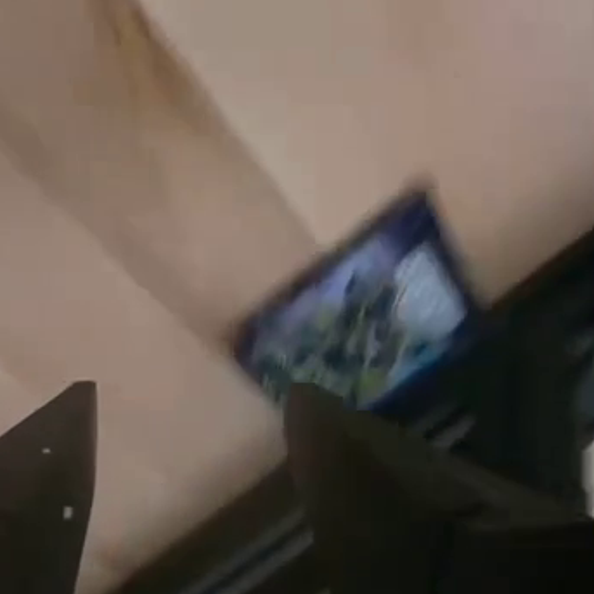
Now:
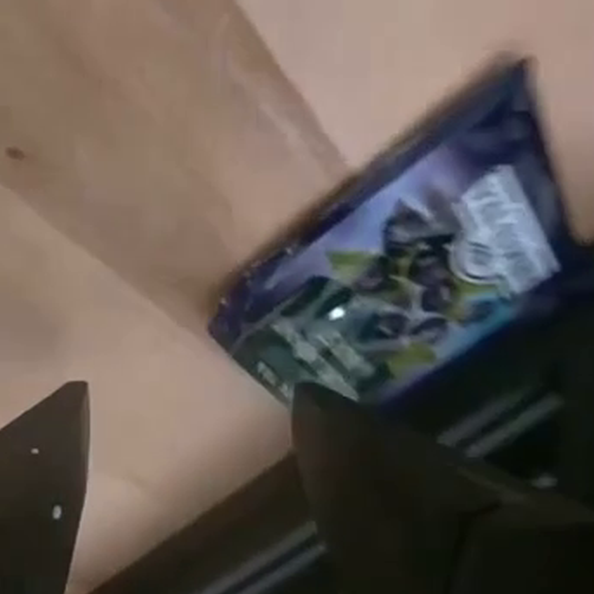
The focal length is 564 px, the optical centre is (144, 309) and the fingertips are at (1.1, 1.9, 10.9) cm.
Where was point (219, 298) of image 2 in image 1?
[235, 333]
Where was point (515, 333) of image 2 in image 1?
[441, 366]
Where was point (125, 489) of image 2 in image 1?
[160, 484]
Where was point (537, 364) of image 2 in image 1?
[457, 387]
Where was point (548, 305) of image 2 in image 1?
[462, 345]
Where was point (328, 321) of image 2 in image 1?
[311, 352]
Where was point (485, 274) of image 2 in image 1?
[416, 323]
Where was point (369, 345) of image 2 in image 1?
[341, 371]
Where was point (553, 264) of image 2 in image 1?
[459, 318]
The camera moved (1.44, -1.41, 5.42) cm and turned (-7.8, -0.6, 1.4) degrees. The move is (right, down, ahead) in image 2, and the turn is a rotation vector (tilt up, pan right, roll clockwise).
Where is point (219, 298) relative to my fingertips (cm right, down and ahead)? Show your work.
In image 1: (235, 333)
Lens distortion: small
Corrected for the turn = (235, 333) rotated by (7.8, 0.6, -1.4) degrees = (241, 254)
Shift in y = 254 - 298 = -44 px
Pixels from centre = 254 - 309 = -55 px
Depth = (focal length × move down - pixels from centre × move ahead) / shift = (564 × (-1.41) - (-55) × 5.42) / (-44) = (-795.24 - (-298.1)) / (-44) = -497.14 / (-44) = 11.3 cm
Right of the camera = (x - centre x) × depth / focal length = (219 - 144) × 11.3 / 564 = 1.5 cm
Down from the camera = (y - centre y) × depth / focal length = (298 - 309) × 11.3 / 564 = -0.2 cm
Offset = (right, down, depth) - fingertips = (1.5, -0.2, 11.3) - (1.1, 1.9, 10.9) = (0.4, -2.1, 0.4) cm
Is that point where the fingertips would close? no
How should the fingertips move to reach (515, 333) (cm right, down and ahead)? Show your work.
In image 1: (441, 366)
Lens distortion: small
Corrected for the turn = (441, 366) rotated by (7.8, 0.6, -1.4) degrees = (448, 282)
Shift in x = 448 - 515 = -67 px
Pixels from centre = 448 - 144 = 304 px
Depth = (focal length × move right - pixels from centre × move ahead) / shift = (564 × 1.44 - 304 × 5.42) / (-67) = (812.16 - 1647.68) / (-67) = -835.52 / (-67) = 12.5 cm
Right of the camera = (x - centre x) × depth / focal length = (515 - 144) × 12.5 / 564 = 8.2 cm
Down from the camera = (y - centre y) × depth / focal length = (333 - 309) × 12.5 / 564 = 0.5 cm
Offset = (right, down, depth) - fingertips = (8.2, 0.5, 12.5) - (1.1, 1.9, 10.9) = (7.1, -1.4, 1.6) cm
Is that point where the fingertips would close? no
